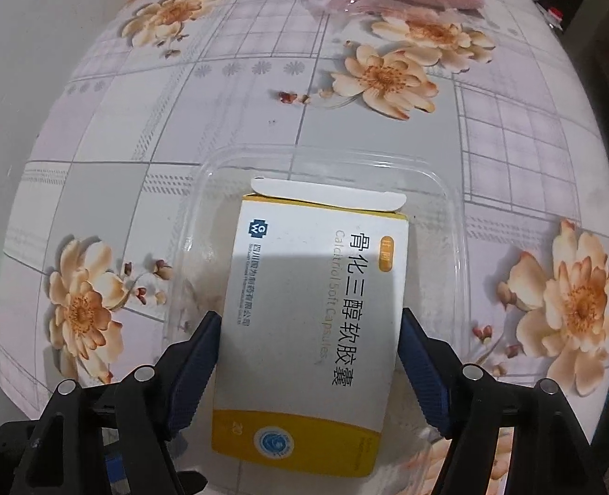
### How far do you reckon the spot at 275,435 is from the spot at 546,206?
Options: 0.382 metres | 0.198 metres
0.198 metres

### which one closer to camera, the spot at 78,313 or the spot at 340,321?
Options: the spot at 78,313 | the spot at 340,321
the spot at 340,321

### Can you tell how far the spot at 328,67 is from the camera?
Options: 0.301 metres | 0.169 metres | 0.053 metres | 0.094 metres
0.169 metres

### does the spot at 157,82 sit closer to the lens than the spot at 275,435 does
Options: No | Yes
No

